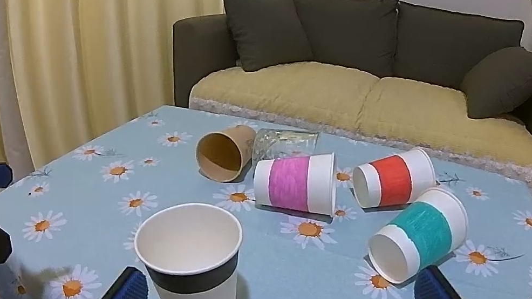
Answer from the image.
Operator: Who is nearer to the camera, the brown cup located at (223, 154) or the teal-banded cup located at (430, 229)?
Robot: The closer one is the teal-banded cup.
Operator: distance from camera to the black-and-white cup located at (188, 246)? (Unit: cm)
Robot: The camera is 23.8 centimetres from the black-and-white cup located at (188, 246).
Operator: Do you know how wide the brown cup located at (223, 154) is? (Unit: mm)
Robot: I'd say 83 millimetres.
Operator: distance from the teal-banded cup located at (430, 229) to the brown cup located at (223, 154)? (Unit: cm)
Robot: My estimate is 31.1 centimetres.
